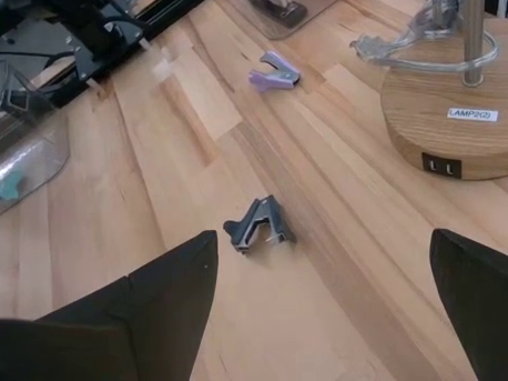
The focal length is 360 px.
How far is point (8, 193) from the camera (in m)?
0.50
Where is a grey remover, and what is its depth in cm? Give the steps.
Pixel: (257, 222)
Endpoints: (231, 238), (282, 216)
Apparent size = √((282 - 231)² + (238 - 216)²) = 56 px
Real size ≈ 4.6 cm
Distance from the camera = focal length × real size / apparent size = 360 × 4.6 / 56 = 29.6 cm
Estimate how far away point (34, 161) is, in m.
0.54
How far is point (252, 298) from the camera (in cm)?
29.0
